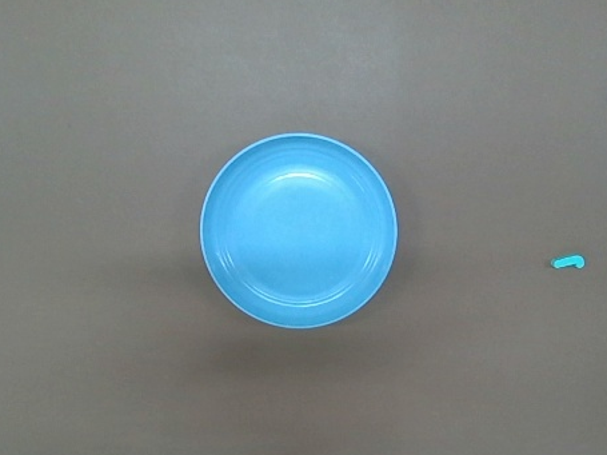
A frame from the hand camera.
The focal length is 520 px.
1. Set the gripper width for the blue plate: how wide is it?
1: 19.7 cm 2: 30.7 cm
1
